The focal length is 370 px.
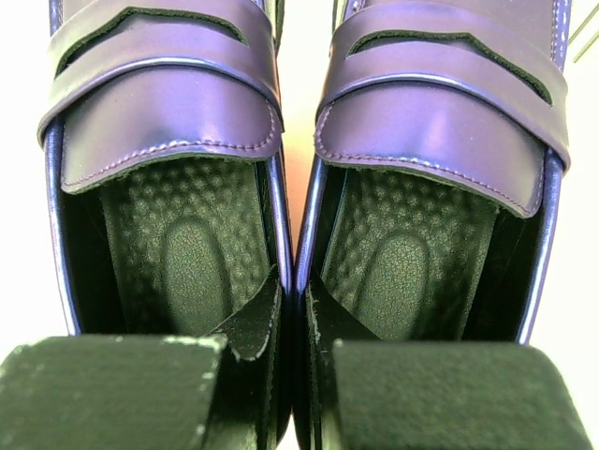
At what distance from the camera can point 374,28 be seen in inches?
4.18

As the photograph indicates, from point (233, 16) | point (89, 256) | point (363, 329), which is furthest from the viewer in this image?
point (89, 256)

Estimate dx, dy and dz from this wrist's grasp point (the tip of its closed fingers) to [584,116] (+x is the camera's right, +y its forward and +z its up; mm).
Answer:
(366, 315, 156)

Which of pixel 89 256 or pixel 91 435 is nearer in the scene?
pixel 91 435

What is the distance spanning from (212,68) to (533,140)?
95mm

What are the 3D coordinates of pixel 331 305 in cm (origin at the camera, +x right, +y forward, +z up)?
(0.8, 9.8, -2.1)

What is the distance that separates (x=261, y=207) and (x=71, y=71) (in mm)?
74

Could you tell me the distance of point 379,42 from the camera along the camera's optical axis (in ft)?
0.35

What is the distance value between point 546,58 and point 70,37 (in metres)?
0.14

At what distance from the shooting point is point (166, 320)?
5.75 inches

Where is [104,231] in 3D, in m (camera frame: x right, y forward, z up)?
(-0.076, 0.140, -0.002)

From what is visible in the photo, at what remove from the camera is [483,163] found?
9.8cm

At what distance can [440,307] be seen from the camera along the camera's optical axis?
0.484 feet

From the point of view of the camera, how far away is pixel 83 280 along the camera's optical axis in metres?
0.13

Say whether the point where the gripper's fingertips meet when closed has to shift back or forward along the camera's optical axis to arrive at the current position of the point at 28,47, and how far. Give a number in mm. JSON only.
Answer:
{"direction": "forward", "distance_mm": 315}

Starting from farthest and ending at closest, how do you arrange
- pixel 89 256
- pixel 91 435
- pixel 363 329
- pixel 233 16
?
pixel 89 256 → pixel 233 16 → pixel 363 329 → pixel 91 435

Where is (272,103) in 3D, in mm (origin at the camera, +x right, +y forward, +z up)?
(-9, 111, 37)

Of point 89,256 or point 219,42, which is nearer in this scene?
point 219,42

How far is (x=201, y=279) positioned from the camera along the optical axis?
0.14m

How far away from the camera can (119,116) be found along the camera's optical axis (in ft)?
0.32

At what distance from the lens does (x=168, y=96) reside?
9.7 centimetres

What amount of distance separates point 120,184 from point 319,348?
4.41 inches

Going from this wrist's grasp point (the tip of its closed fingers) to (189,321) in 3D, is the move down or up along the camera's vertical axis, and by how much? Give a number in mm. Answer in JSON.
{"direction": "down", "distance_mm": 20}

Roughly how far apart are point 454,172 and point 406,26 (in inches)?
1.75

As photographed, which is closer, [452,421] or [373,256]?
[452,421]

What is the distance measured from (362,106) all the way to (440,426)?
0.09m

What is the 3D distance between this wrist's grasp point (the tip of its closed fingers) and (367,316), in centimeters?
3.5
